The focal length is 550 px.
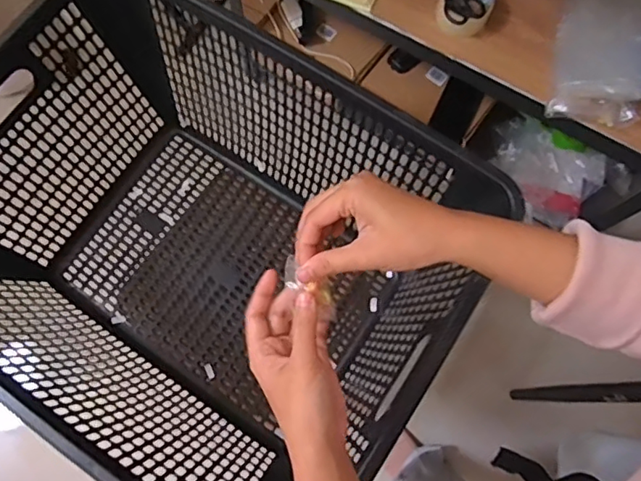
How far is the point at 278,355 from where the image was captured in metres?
0.409

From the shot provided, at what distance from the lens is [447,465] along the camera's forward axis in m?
1.198

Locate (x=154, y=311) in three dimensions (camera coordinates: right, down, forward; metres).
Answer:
(-0.247, 0.104, 0.825)

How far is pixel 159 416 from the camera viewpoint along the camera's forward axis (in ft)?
2.165

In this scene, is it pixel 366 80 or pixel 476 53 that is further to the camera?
pixel 366 80

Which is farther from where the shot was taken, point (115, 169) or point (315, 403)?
point (115, 169)

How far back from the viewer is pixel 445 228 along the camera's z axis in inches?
14.24

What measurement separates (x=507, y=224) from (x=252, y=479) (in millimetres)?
435

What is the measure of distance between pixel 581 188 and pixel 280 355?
1.041 meters

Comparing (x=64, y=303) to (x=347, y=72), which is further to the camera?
(x=347, y=72)

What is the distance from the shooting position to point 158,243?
2.772 ft

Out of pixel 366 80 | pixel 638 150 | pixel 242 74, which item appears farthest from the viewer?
pixel 366 80

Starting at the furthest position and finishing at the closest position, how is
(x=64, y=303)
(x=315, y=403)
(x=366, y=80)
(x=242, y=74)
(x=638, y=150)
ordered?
(x=366, y=80) > (x=638, y=150) > (x=64, y=303) > (x=242, y=74) > (x=315, y=403)

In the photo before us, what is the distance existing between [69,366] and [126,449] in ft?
0.503

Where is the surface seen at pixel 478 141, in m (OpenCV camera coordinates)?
(0.355, -0.225, 1.249)

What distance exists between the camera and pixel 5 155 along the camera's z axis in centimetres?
66.9

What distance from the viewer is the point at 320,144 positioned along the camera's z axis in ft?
2.331

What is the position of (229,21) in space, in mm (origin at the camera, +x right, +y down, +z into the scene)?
(-97, -234, 576)

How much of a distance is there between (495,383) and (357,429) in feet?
2.606

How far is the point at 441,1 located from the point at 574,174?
0.542 meters

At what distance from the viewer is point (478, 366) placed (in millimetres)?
1283

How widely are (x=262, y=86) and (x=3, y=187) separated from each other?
0.350 m

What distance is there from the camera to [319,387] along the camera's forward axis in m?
0.388
